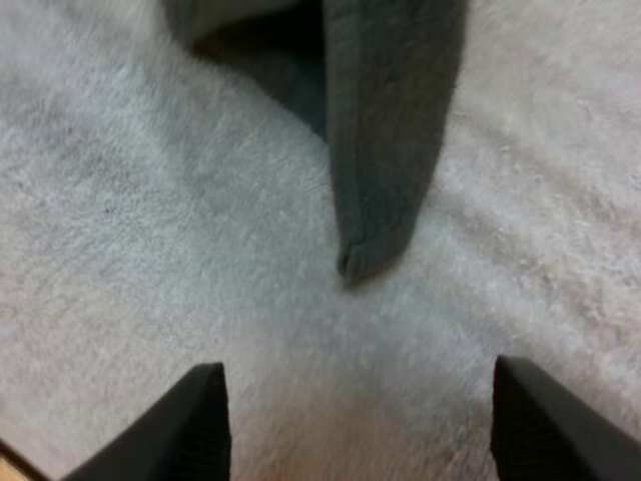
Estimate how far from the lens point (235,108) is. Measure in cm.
The depth is 26.3 cm.

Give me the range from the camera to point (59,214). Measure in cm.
It's about 24.4 cm away.

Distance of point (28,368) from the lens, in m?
Depth: 0.222 m.

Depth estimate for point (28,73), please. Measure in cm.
Somewhere near 26.7 cm.

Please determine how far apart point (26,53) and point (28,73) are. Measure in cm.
My estimate is 1.2 cm.

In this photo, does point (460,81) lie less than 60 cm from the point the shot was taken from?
yep

